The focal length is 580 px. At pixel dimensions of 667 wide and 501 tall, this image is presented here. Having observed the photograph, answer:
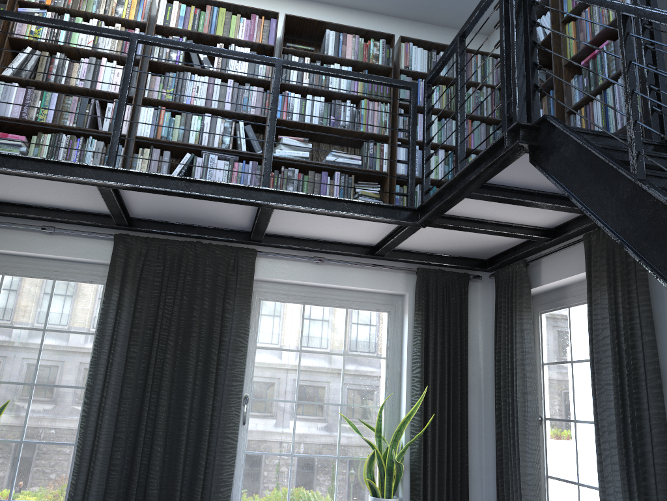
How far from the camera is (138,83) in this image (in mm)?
3951

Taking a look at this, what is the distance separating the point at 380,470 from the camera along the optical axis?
12.5 feet

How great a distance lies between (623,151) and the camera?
220 cm

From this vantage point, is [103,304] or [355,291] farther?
[355,291]

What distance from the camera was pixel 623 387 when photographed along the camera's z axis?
8.89 feet

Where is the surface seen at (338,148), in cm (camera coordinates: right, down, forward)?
(4, -60, 440)

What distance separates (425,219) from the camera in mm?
3256

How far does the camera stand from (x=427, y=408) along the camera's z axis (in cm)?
388

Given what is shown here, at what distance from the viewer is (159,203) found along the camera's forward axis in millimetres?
3534

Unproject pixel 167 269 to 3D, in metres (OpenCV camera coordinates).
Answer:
(-1.09, 0.28, 3.78)

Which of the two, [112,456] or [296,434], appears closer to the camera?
[112,456]

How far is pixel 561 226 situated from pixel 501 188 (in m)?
0.78

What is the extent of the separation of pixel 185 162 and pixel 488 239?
2087 mm

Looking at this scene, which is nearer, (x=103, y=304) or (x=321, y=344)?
(x=103, y=304)

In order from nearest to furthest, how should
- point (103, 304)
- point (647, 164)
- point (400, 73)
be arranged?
1. point (647, 164)
2. point (103, 304)
3. point (400, 73)

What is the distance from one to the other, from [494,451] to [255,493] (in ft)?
5.45

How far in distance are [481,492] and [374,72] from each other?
312 cm

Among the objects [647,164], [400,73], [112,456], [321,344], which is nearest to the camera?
[647,164]

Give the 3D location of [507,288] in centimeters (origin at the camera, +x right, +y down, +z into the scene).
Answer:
(118, 41, 391)

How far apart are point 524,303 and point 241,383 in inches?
74.6

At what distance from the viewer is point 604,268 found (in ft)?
9.72

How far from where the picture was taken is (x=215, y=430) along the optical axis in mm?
3624

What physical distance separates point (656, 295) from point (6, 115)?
3.87 meters
